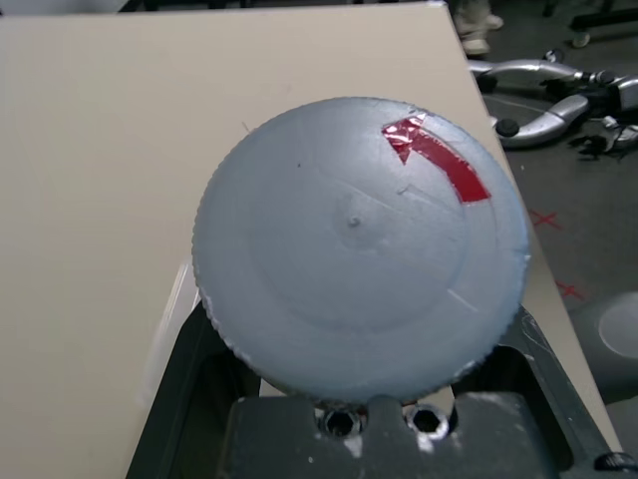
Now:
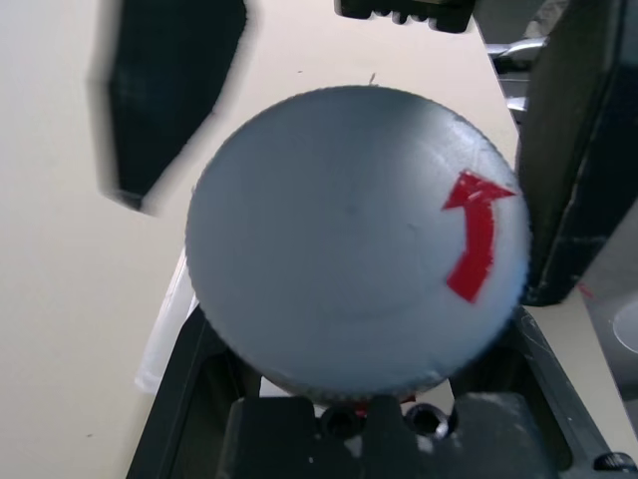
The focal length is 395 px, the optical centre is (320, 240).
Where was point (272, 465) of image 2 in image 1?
on the gripper
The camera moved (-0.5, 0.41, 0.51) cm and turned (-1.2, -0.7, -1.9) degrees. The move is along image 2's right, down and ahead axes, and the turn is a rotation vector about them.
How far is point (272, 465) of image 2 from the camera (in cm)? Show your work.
In image 1: it moves with the camera, so can't triangulate
Depth: about 5.6 cm
